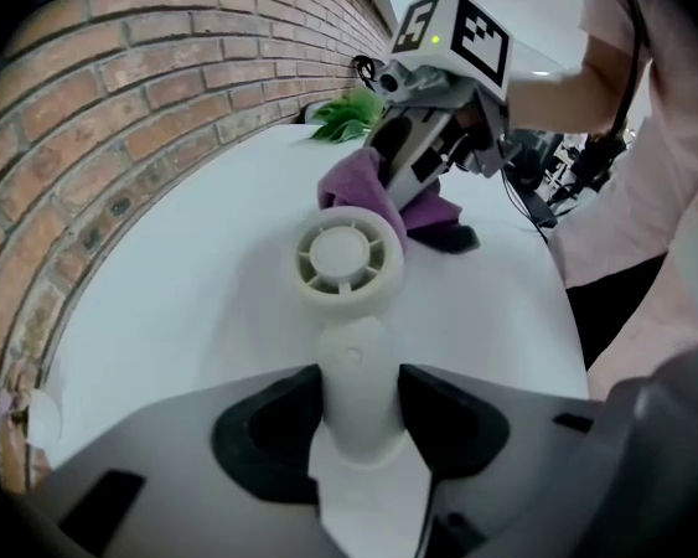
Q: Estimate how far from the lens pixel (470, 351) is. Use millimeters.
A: 117 mm.
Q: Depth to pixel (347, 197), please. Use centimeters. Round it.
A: 13 cm.
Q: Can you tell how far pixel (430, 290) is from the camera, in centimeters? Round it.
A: 14 cm.
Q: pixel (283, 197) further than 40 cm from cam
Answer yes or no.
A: No.
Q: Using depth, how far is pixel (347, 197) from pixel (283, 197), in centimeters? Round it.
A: 12 cm.
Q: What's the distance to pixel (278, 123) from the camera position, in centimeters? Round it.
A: 43 cm.
